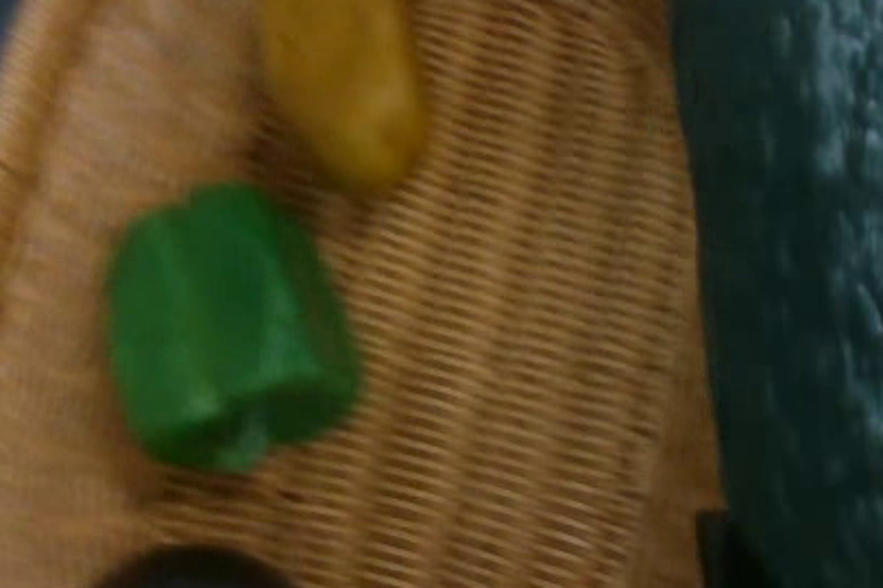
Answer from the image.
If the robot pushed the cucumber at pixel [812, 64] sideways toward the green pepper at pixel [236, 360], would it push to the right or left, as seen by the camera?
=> left
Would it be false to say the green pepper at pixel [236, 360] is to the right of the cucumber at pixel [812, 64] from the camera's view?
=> yes
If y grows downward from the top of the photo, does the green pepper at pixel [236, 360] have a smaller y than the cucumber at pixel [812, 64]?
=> no
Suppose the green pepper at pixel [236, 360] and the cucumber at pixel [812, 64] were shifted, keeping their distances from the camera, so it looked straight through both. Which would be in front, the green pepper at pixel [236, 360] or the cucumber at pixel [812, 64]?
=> the cucumber
